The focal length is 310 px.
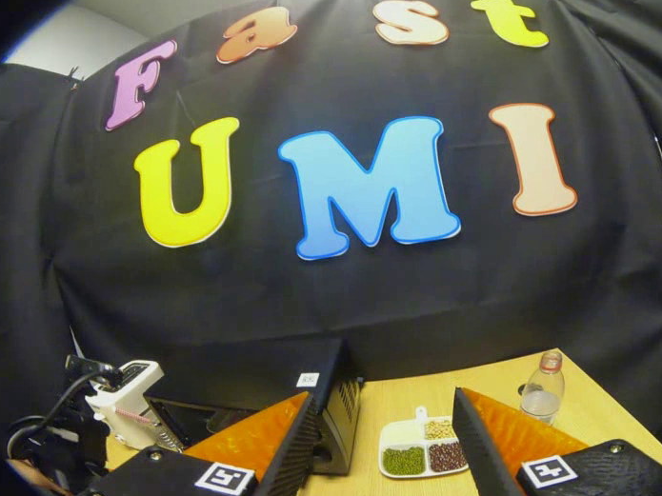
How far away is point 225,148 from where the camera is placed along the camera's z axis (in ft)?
2.16

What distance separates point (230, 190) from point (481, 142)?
0.57m

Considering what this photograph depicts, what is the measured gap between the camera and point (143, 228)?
68.6 cm

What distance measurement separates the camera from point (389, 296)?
0.64 m

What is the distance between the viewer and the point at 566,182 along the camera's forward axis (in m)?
0.55

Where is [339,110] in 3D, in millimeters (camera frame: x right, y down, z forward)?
(9, -345, 619)

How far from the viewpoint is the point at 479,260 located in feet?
1.97

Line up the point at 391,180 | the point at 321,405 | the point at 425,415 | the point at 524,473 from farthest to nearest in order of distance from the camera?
the point at 391,180 → the point at 425,415 → the point at 321,405 → the point at 524,473

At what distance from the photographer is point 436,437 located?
1.332 feet

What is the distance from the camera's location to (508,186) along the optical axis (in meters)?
0.57

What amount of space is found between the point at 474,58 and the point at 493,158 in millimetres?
323

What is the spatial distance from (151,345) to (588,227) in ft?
3.87

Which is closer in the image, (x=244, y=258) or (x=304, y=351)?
(x=304, y=351)

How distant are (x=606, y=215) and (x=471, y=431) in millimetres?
785

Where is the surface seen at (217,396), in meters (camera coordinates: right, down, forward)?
(-0.187, 0.255, 0.403)

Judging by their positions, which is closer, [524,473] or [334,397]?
[524,473]

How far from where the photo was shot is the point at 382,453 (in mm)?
399

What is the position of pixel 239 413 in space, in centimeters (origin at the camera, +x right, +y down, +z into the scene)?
(-14.0, 26.0, 36.3)

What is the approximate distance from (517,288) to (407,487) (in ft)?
1.72

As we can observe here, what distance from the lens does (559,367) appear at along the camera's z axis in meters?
0.30

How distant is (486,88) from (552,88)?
20.7cm

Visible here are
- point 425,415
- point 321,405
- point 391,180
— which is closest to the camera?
point 321,405

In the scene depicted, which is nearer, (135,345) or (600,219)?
(600,219)
